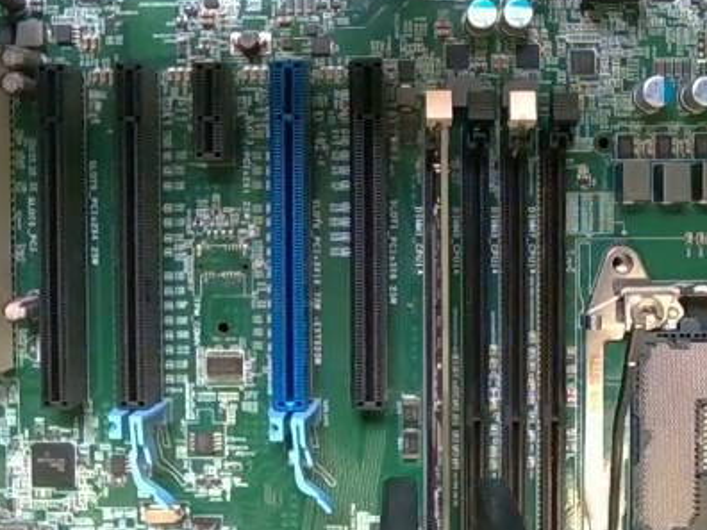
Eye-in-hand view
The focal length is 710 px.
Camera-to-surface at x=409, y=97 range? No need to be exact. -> About 19 centimeters.
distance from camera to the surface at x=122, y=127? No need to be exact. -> About 18 centimeters.
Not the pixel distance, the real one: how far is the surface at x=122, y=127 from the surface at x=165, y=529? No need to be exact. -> About 11 centimeters.
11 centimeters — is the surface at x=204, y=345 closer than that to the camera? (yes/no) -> No.
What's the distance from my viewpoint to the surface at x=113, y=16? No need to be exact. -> About 19 centimeters.
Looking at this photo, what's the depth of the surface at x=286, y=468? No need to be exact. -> About 19 centimeters.
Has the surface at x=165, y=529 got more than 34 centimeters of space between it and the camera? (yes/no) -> No.
